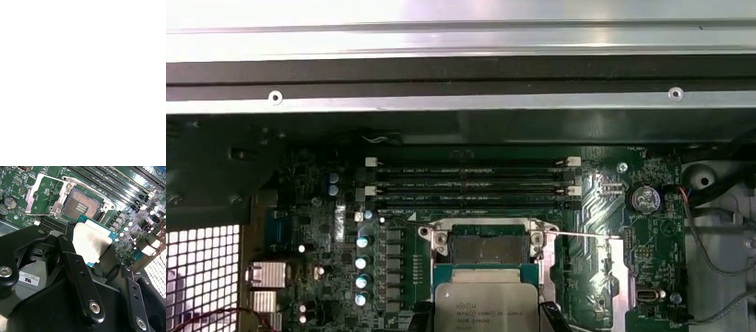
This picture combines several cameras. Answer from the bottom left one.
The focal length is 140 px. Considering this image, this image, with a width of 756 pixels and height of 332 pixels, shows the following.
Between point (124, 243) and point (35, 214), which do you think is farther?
point (124, 243)

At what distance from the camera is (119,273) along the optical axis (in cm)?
11.9

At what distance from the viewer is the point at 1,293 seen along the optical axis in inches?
2.34

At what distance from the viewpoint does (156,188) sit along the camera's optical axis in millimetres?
225

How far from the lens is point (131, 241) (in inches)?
11.21

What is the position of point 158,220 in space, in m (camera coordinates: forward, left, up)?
(0.243, -0.134, 0.051)

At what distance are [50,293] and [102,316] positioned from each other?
1.05 inches

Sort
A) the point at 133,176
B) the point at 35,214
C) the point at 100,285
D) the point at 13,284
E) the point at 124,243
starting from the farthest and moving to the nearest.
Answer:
1. the point at 124,243
2. the point at 35,214
3. the point at 133,176
4. the point at 100,285
5. the point at 13,284

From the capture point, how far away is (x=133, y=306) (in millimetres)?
78

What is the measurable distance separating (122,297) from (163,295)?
16.9cm

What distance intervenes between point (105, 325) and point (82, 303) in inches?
0.64

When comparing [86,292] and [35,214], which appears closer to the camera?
[86,292]

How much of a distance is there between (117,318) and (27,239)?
0.237ft

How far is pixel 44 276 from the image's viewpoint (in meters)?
0.212

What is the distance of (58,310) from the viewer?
0.062 m

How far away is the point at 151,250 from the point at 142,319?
8.58 inches

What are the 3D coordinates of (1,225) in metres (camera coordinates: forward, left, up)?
(0.244, 0.149, 0.043)

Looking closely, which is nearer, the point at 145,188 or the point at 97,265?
the point at 145,188

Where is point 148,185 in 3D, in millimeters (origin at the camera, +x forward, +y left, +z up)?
(222, -106, 103)

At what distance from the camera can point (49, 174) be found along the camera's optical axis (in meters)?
0.212

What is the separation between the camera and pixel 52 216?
25.1 cm

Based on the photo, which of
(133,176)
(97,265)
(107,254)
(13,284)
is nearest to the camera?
(13,284)

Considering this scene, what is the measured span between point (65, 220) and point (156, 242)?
17.4cm
